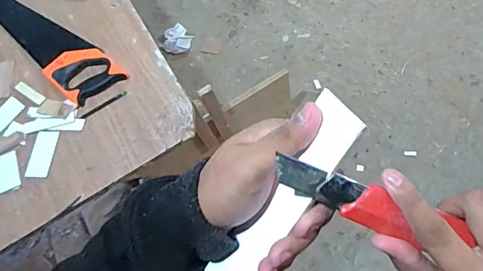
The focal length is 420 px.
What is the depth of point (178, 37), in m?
1.768
